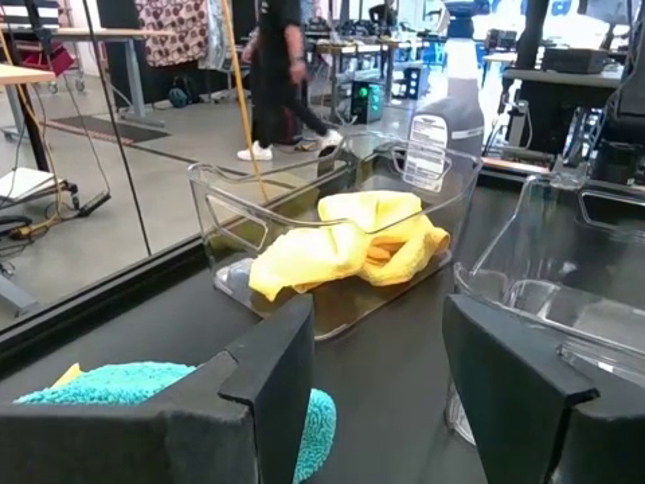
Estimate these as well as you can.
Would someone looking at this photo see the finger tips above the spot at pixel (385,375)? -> yes
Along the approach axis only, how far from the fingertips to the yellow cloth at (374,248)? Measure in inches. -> 10.9
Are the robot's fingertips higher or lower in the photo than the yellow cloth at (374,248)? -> lower
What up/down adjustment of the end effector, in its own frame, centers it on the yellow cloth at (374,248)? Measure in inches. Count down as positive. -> 3.2
